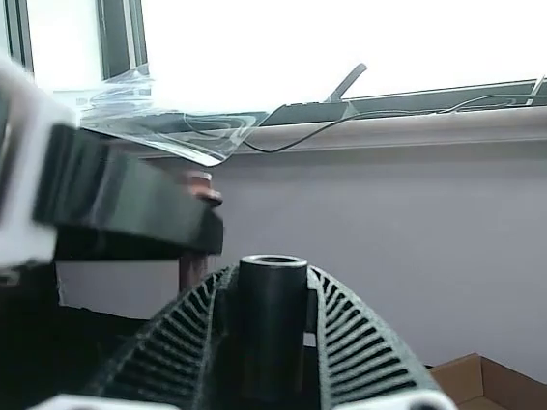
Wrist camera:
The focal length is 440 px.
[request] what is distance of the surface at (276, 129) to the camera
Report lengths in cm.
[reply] about 49.4 cm
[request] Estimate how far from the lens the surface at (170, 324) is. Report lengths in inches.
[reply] about 4.0 in
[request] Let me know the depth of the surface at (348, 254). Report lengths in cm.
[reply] about 51.0 cm
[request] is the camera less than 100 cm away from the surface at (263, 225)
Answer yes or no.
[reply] yes
